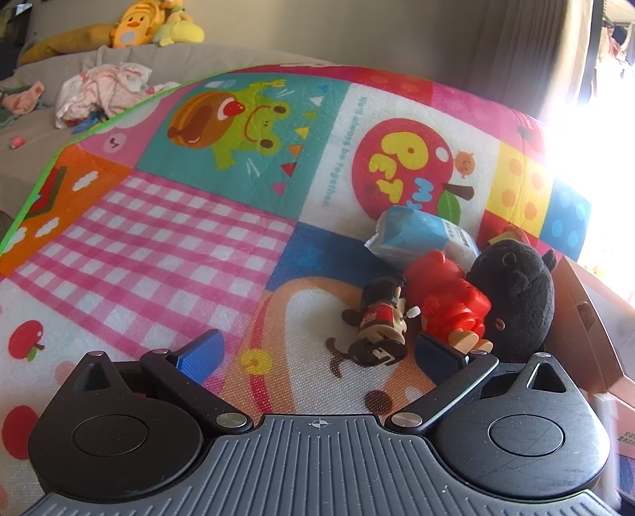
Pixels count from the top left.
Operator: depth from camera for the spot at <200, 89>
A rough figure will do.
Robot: approx. 31 centimetres
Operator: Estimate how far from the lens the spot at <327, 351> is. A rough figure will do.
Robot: approx. 17 centimetres
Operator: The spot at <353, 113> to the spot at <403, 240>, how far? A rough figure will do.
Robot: approx. 17 centimetres
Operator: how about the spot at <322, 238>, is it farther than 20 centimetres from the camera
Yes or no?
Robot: yes
